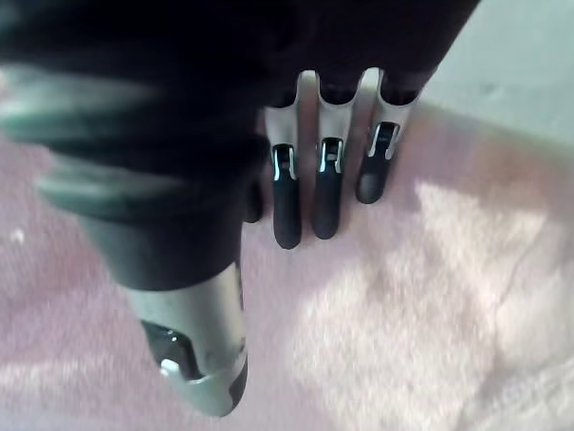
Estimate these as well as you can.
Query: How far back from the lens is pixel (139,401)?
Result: Relative to the camera, pixel (139,401) sits at a depth of 13.9 centimetres.
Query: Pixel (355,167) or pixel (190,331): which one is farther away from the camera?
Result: Checking pixel (355,167) against pixel (190,331), the farther from the camera turns out to be pixel (355,167).
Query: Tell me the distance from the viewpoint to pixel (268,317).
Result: Pixel (268,317) has a depth from the camera of 14.8 centimetres.
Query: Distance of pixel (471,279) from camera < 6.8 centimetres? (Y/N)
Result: N.
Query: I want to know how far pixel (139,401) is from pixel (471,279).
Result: Going straight from pixel (139,401) to pixel (471,279) covers 18.0 centimetres.
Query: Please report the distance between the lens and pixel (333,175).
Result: Pixel (333,175) appears at a camera distance of 13.3 centimetres.
